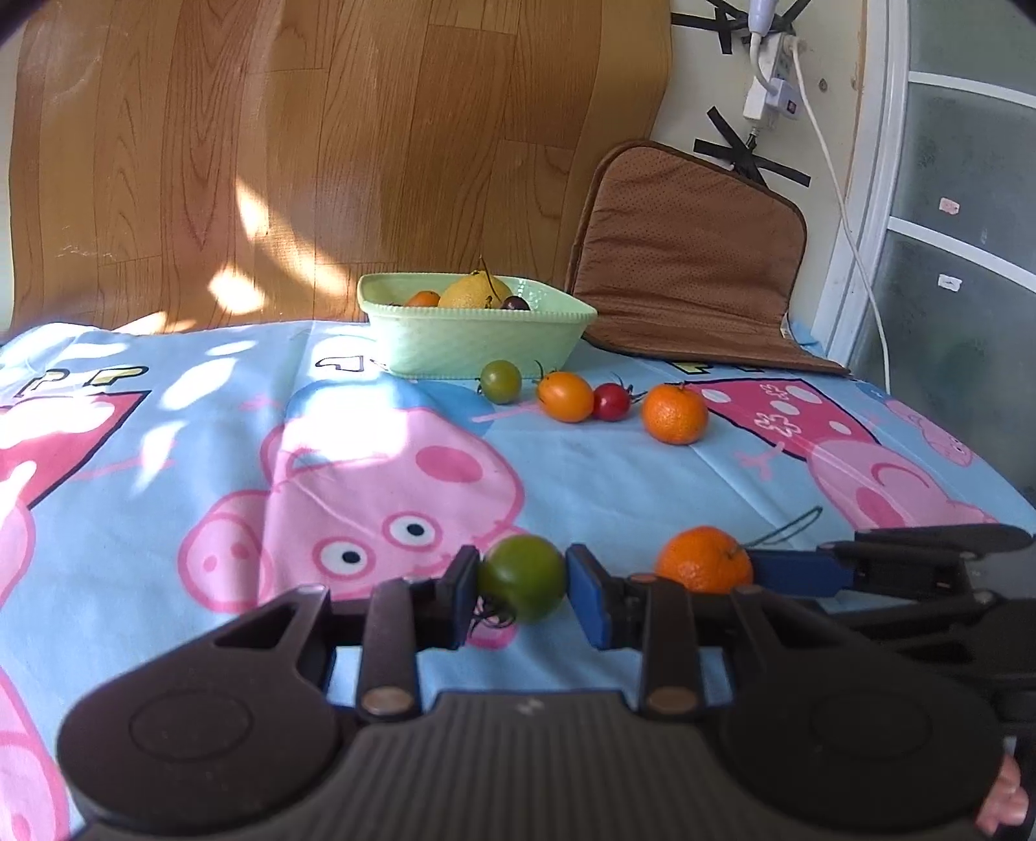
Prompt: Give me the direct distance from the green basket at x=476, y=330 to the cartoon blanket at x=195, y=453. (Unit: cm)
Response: 19.4

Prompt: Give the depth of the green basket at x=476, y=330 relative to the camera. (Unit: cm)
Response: 31.5

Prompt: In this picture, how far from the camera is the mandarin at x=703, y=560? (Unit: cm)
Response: 16.3

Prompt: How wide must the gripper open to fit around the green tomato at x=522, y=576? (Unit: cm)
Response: 2.7

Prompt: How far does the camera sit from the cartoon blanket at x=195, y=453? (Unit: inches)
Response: 8.2

